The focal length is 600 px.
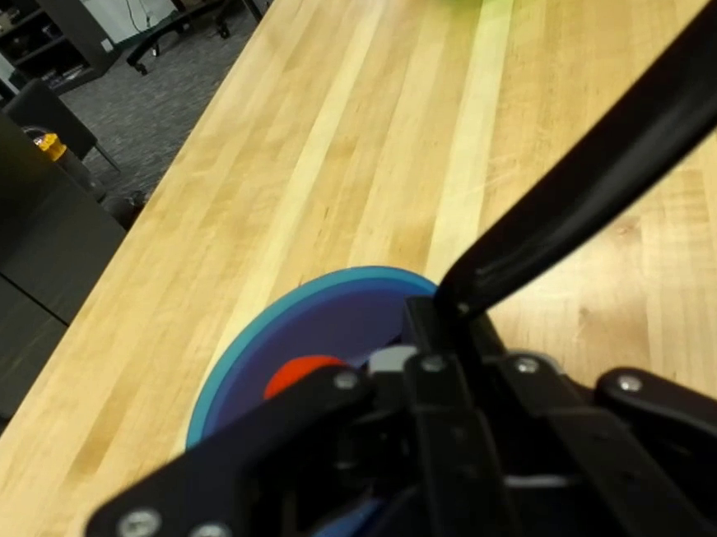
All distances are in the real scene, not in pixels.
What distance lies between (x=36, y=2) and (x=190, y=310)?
521.5 centimetres

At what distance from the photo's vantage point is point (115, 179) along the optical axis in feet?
11.476

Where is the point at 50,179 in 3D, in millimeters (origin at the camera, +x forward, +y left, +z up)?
(2495, 1291, 373)

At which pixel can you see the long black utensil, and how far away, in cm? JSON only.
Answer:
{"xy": [621, 144], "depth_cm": 9.8}

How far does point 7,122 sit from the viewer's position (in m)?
2.365

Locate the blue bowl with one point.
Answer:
(321,324)

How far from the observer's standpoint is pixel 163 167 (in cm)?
324.9

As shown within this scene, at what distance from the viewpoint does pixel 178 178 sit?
1.870 ft

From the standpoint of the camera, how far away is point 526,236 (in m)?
0.119

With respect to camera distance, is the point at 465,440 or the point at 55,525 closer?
the point at 465,440

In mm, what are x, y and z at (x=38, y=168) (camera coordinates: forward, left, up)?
(2456, 1322, 415)

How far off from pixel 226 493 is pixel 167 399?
0.294m

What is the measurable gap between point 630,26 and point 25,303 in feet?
8.083

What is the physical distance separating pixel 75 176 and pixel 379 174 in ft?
9.011

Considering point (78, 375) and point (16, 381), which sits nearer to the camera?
point (78, 375)

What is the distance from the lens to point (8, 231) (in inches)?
90.66

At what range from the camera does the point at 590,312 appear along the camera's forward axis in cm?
26.5

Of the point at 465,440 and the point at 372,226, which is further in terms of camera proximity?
the point at 372,226

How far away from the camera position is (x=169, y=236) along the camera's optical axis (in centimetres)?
50.0
